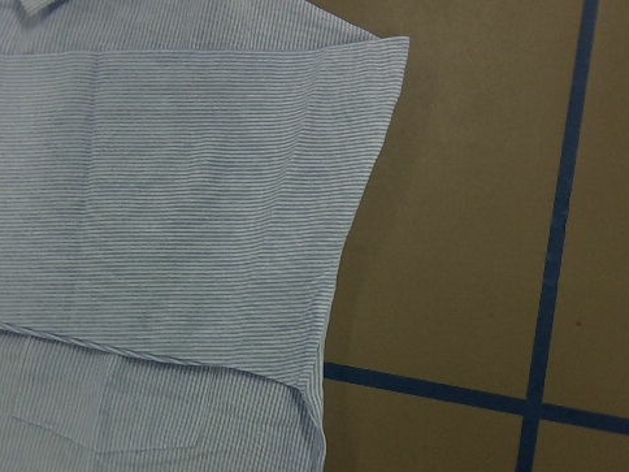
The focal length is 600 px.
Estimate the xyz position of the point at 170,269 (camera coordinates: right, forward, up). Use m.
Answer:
(-0.086, 0.355, -0.020)

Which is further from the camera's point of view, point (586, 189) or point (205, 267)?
point (586, 189)

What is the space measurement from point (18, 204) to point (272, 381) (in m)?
0.188

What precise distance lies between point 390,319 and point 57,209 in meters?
0.214

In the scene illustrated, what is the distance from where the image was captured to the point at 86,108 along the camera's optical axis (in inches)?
14.61

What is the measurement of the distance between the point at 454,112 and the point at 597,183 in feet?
0.332

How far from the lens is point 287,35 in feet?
1.292

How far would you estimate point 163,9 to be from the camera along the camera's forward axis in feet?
1.274

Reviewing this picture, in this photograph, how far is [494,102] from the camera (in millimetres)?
398

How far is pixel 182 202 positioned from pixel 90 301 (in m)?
0.081

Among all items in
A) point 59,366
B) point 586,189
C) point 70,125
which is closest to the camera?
point 59,366

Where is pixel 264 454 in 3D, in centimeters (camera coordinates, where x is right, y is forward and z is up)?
(-2.9, 34.7, -12.8)

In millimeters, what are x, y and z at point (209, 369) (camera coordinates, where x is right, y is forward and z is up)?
(-62, 351, -80)

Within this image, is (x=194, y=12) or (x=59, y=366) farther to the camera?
(x=194, y=12)

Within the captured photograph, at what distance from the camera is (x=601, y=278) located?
0.386 meters

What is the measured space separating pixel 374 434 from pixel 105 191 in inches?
8.63

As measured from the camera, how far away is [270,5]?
395 mm

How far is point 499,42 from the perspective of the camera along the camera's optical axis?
15.94 inches

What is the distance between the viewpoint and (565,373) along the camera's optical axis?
375mm

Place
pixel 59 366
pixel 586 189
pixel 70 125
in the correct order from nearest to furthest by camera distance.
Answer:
pixel 59 366
pixel 70 125
pixel 586 189

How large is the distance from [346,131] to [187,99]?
0.102 metres

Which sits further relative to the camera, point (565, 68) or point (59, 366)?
point (565, 68)

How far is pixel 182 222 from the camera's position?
0.362 m
